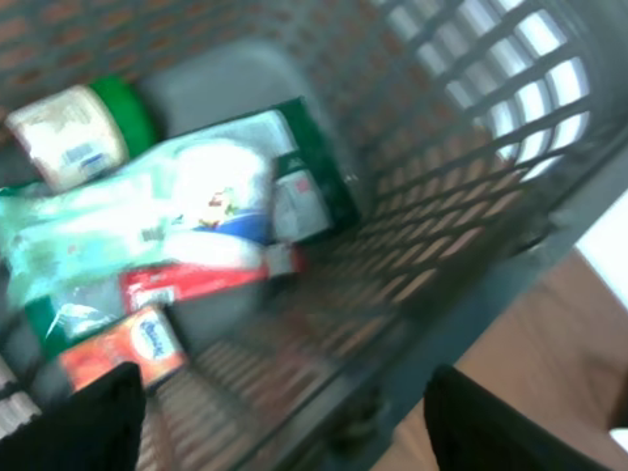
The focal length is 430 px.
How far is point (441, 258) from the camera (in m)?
0.209
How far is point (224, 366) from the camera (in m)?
0.279
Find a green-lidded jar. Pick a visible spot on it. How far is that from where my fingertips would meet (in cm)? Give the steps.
Where the fingertips would meet: pixel (275, 386), depth ~ 9.5 cm
Green-lidded jar: pixel (85, 128), depth ~ 30.7 cm
Ahead = object depth - fingertip depth = 30.7 - 9.5 = 21.2 cm
Right of the fingertips ~ -14.0 cm
Down from the fingertips ~ -11.1 cm
Distance = sqrt(ahead**2 + right**2 + down**2) = sqrt(21.2**2 + (-14.0)**2 + (-11.1)**2) = 27.7 cm
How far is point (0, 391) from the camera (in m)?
0.279
